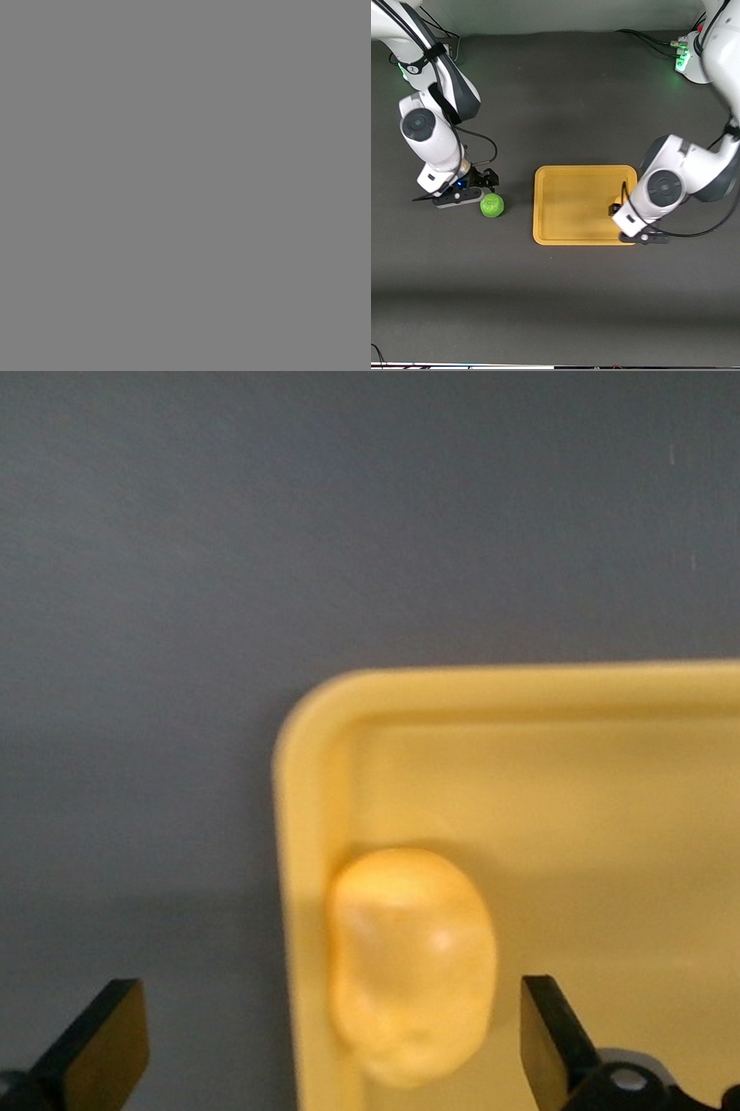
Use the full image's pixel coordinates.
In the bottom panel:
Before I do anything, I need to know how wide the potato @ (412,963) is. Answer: 0.063 meters
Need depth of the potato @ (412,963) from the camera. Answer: 0.226 meters
